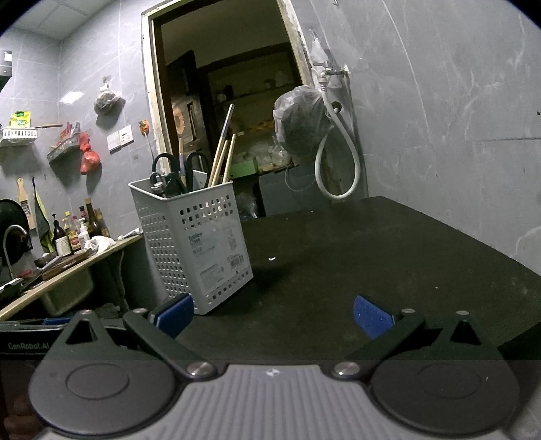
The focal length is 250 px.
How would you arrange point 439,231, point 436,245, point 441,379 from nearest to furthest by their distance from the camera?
1. point 441,379
2. point 436,245
3. point 439,231

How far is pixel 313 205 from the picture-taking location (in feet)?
4.40

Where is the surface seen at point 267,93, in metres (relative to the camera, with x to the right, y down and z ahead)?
(-0.066, -1.316, 2.040)

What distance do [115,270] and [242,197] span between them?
128.4cm

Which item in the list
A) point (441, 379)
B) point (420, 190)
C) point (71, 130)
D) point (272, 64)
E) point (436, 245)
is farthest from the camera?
point (272, 64)

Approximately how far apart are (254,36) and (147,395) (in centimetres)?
251.9

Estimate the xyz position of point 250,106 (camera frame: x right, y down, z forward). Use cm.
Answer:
(-23.2, -120.4, 209.8)

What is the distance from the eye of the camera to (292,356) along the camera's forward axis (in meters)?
0.19

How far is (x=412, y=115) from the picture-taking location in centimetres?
41.3

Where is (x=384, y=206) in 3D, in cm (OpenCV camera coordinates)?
(28.0, -7.6, 59.9)

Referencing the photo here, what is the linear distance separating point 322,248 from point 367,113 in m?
0.54

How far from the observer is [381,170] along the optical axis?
71.6cm

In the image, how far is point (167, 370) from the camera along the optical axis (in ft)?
0.17

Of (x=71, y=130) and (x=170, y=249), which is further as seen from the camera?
(x=71, y=130)

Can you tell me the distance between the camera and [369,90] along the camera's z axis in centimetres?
60.0

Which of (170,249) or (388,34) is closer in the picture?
(170,249)

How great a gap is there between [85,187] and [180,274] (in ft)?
4.33

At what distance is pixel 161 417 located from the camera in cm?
3.5

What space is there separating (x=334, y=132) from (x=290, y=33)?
0.55 meters

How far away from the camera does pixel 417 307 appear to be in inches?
8.07

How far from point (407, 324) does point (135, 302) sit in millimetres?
1472

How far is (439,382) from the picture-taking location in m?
0.04

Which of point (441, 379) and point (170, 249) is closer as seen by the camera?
point (441, 379)
